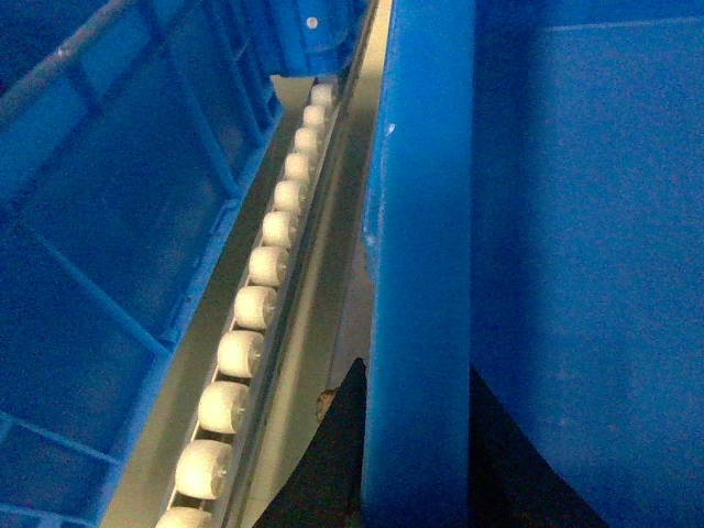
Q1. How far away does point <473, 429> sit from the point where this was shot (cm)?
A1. 7.6 cm

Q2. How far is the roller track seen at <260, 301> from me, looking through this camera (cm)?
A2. 31.2 cm

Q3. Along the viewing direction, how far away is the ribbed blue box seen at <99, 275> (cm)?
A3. 22.3 cm

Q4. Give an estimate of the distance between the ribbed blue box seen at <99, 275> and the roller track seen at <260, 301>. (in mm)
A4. 109 mm

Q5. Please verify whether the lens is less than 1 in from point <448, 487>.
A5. Nope

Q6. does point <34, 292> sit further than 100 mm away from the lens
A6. Yep

